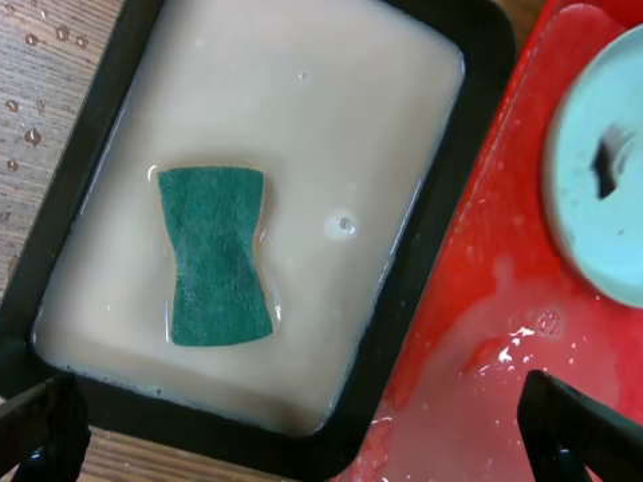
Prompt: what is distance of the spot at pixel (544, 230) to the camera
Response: Around 11.5 in

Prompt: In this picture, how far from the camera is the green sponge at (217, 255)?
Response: Around 9.0 in

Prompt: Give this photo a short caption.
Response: Sponge in a black tray of cloudy water

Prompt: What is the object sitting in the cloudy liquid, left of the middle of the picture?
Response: A green-topped sponge

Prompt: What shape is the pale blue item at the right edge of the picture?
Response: It looks round, though part of it is cut off by the edge of the picture.

